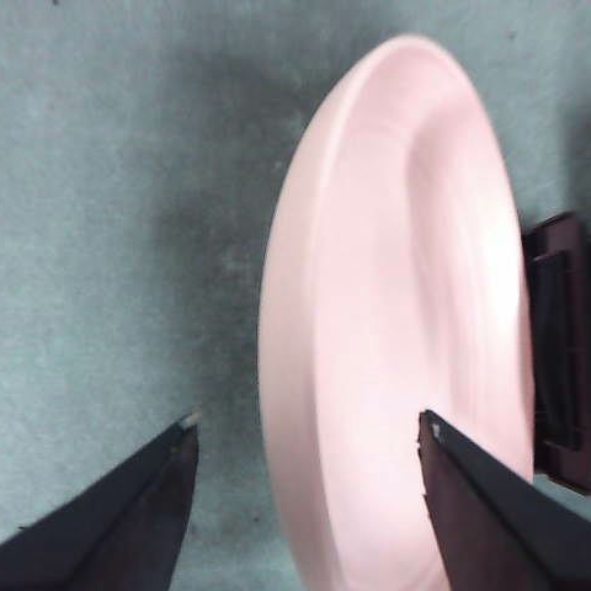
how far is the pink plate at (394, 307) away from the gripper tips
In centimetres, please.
Roughly 11.5 centimetres
